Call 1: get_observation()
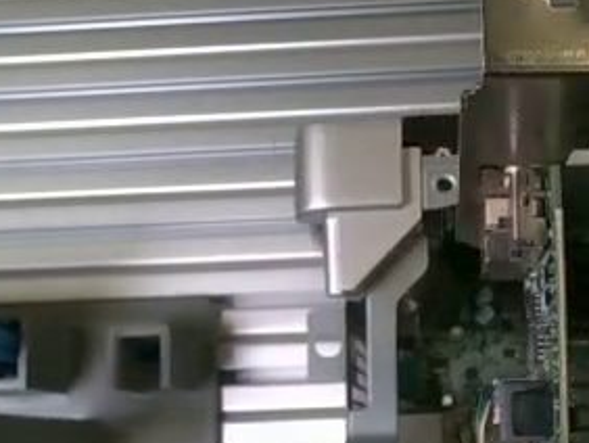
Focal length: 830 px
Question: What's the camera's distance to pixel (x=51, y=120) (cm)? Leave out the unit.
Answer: 49.7

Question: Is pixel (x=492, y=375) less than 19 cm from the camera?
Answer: no

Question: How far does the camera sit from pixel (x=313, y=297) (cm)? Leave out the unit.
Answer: 43.7

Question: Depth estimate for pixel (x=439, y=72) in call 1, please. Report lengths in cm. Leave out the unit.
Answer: 45.7

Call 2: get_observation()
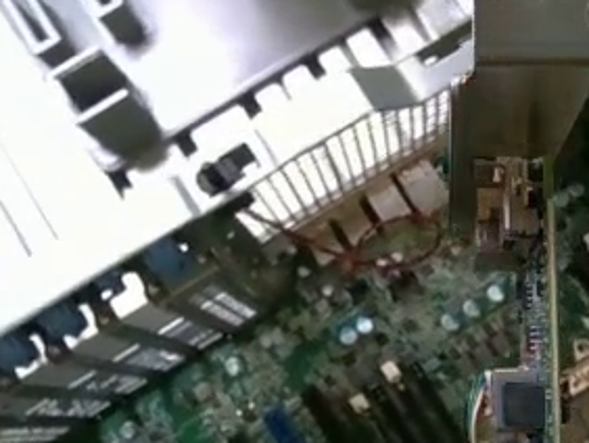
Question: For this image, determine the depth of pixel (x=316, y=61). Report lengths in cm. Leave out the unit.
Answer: 46.2

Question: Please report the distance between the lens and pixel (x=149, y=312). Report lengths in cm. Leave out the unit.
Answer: 31.6

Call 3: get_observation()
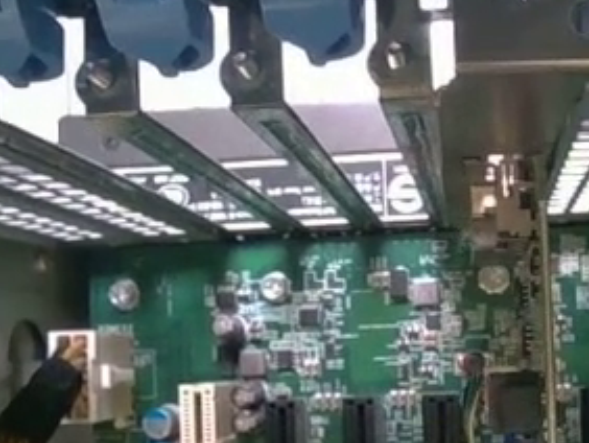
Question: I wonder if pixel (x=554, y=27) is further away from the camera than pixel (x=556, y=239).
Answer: no

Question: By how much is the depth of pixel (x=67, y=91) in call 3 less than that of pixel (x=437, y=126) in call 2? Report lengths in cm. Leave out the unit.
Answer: 24.2

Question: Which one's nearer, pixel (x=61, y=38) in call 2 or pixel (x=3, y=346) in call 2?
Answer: pixel (x=3, y=346) in call 2

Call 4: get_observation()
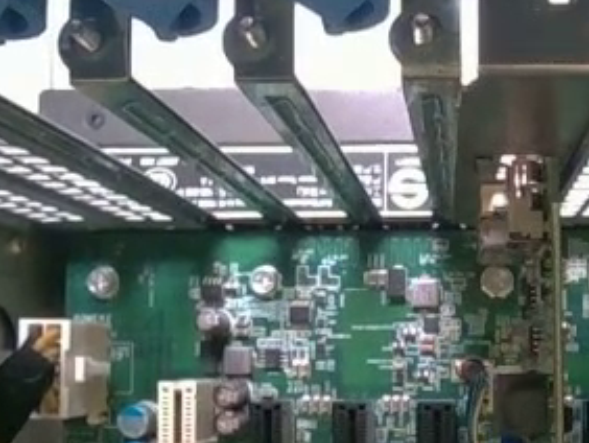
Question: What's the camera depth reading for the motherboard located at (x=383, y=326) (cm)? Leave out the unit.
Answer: 20.6

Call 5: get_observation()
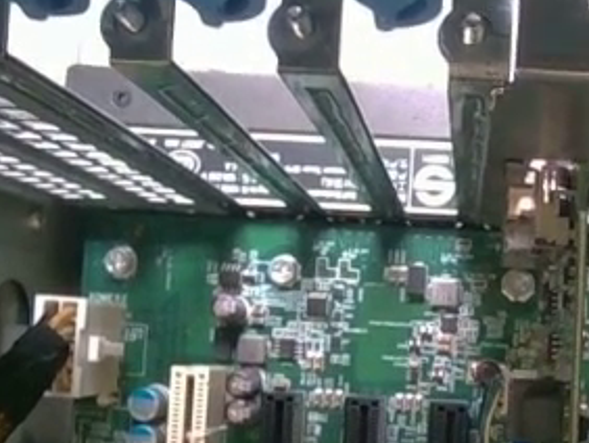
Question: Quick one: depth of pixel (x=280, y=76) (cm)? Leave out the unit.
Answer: 10.7

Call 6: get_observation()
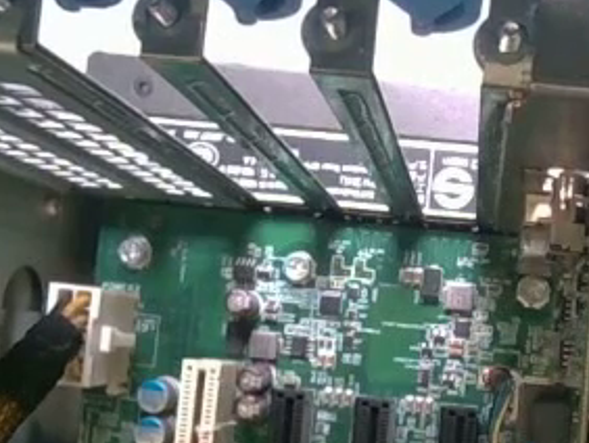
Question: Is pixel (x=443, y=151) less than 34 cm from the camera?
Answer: yes

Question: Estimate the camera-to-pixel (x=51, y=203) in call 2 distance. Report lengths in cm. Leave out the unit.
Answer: 46.4

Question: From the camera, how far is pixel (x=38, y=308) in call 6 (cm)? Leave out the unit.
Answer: 21.0

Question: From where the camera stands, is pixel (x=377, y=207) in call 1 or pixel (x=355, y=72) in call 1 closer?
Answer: pixel (x=377, y=207) in call 1

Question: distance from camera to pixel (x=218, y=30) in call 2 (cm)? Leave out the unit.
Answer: 46.7

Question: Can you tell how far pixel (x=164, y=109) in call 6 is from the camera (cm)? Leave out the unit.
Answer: 13.5

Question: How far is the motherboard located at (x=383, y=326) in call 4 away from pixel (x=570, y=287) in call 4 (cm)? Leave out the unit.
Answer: 4.8

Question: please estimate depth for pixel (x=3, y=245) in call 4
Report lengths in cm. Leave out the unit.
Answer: 21.2

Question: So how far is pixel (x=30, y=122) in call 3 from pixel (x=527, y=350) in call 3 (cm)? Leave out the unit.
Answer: 13.3

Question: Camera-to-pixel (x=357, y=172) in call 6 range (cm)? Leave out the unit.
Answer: 16.4

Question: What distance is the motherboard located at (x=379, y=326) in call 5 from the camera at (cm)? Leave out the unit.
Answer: 20.4

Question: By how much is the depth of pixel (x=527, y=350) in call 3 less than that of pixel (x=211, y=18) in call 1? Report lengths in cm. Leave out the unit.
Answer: 28.7

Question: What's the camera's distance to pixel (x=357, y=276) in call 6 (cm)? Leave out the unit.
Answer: 20.7

